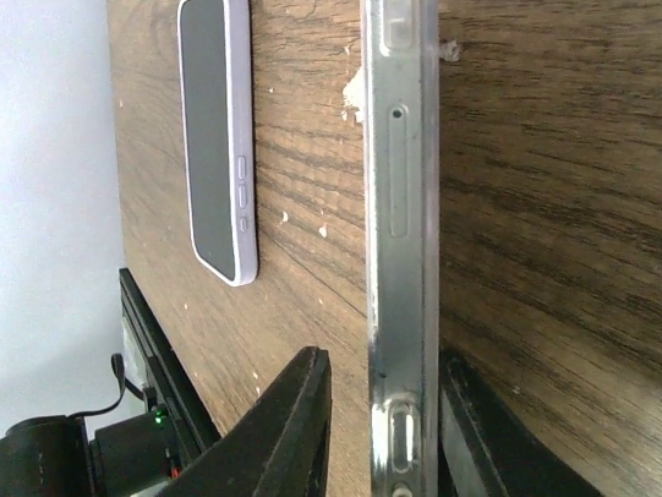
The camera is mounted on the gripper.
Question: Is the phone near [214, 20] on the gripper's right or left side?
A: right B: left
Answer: B

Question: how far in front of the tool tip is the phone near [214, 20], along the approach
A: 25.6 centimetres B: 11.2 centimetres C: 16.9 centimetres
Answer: C

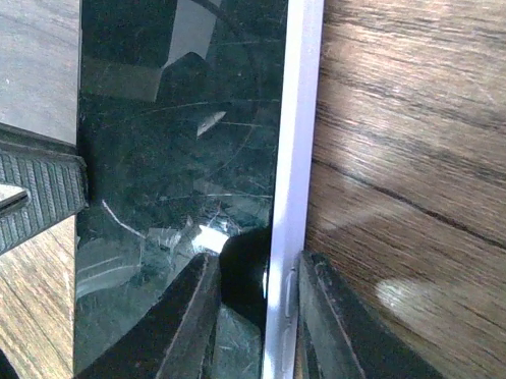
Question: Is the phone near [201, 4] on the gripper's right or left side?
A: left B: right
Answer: A

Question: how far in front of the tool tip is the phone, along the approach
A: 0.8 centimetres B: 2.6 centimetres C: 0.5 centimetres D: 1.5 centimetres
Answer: B

